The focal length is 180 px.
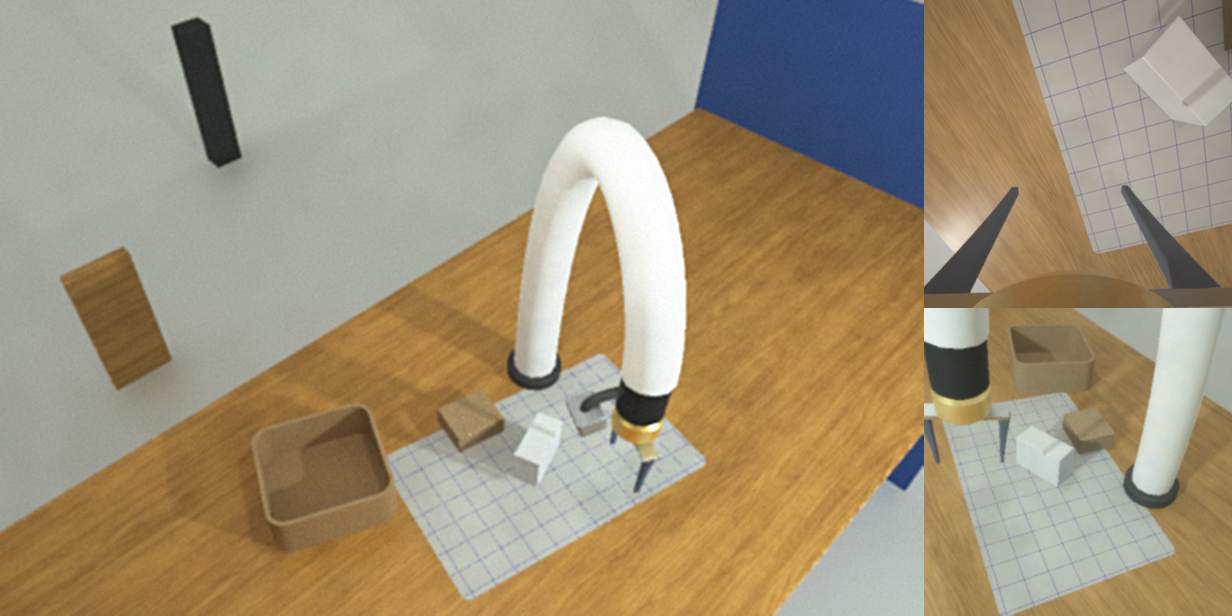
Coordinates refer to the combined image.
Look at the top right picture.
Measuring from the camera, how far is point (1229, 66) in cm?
20.9

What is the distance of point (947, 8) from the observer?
0.185 metres

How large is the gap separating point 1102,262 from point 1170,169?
17.7cm

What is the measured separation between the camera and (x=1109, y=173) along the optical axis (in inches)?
9.57

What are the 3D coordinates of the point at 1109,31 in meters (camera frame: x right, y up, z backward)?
(0.033, 0.132, -0.195)

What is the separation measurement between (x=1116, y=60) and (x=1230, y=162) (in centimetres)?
19.8

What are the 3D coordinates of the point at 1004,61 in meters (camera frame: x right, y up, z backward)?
(-0.083, 0.104, -0.201)

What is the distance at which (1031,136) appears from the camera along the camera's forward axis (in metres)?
0.226

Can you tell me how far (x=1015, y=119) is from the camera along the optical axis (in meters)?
0.219

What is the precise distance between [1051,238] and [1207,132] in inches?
10.09

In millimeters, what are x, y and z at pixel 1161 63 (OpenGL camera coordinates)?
(69, 75, -152)

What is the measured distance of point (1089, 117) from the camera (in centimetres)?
22.1

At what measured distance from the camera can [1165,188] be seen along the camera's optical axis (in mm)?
252

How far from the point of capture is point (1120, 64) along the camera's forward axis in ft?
0.674

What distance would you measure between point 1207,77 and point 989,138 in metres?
0.237

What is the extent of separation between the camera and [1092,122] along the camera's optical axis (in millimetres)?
223

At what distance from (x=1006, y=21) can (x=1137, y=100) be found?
0.168m
